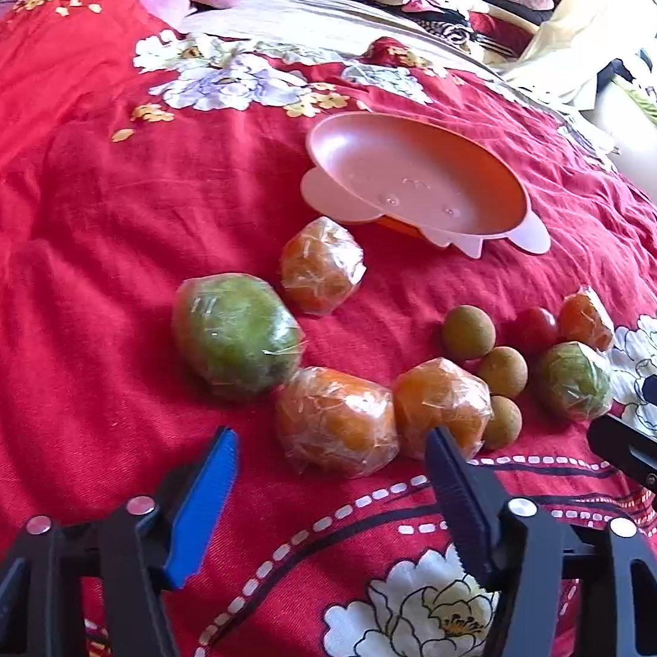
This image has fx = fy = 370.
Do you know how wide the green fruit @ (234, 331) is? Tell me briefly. Around 4.1 centimetres, I'd say.
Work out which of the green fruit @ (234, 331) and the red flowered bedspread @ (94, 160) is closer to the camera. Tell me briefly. The green fruit.
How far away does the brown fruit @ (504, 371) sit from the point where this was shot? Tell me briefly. It's about 16.1 centimetres away.
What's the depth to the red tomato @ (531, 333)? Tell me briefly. Approximately 18.1 centimetres.
